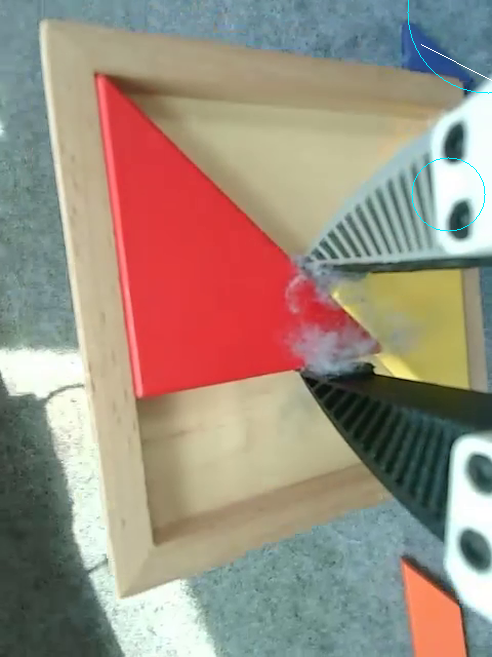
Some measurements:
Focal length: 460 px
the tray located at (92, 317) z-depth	11.5 centimetres
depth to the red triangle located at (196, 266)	12.2 centimetres
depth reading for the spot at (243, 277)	12.5 centimetres
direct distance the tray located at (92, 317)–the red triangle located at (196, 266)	2.9 centimetres
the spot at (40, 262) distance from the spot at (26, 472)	13.0 centimetres
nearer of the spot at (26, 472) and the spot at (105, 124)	the spot at (105, 124)
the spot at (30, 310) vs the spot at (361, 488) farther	the spot at (30, 310)
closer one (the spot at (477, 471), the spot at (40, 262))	the spot at (477, 471)
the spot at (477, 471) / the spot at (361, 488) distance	9.1 centimetres
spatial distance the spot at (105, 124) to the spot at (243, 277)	5.0 centimetres
